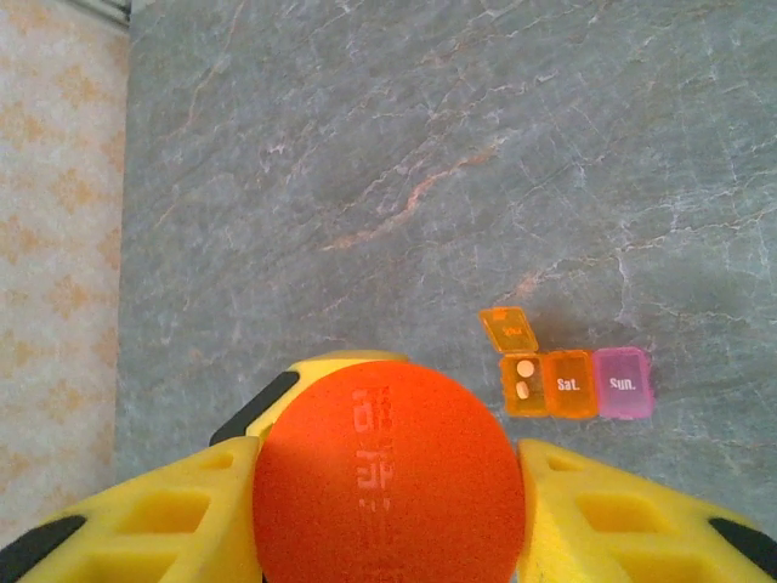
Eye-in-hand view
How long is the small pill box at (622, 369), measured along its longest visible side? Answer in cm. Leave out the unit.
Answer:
4.0
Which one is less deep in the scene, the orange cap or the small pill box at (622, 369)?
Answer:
orange cap
